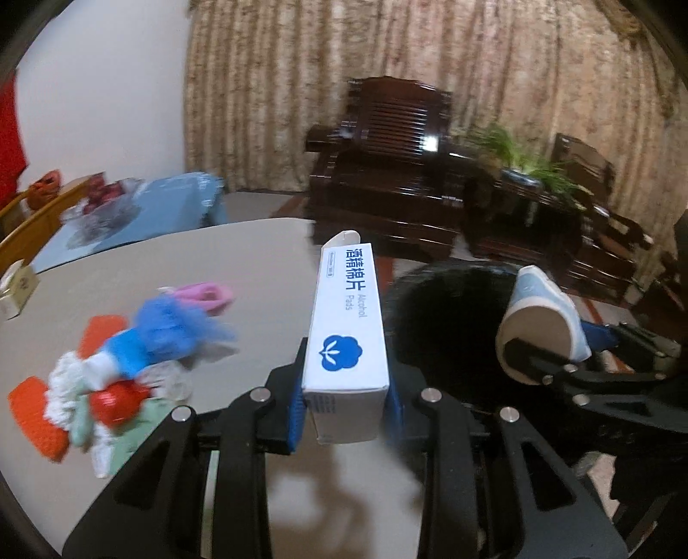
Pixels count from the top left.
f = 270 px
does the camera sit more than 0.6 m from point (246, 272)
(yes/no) No
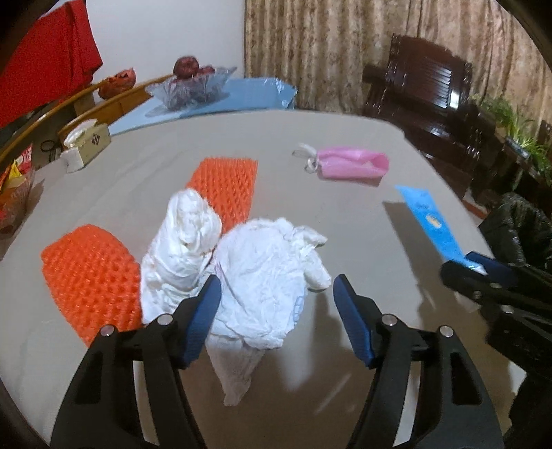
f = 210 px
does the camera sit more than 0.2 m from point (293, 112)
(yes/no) Yes
